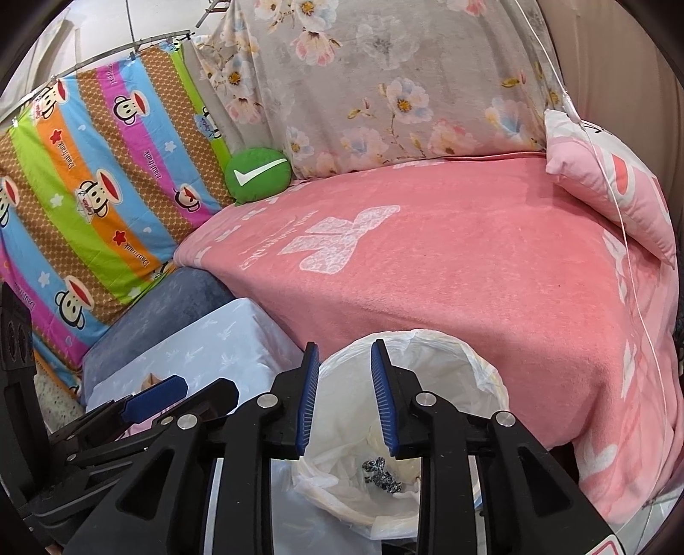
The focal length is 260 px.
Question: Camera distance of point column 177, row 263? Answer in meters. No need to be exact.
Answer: 1.07 meters

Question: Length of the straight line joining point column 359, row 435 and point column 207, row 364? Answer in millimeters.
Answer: 309 millimeters

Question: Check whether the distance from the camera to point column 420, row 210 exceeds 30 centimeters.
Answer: yes

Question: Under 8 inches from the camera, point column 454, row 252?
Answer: no

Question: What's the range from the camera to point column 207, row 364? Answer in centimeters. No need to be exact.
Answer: 44 centimeters

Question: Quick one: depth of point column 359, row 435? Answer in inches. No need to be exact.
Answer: 16 inches

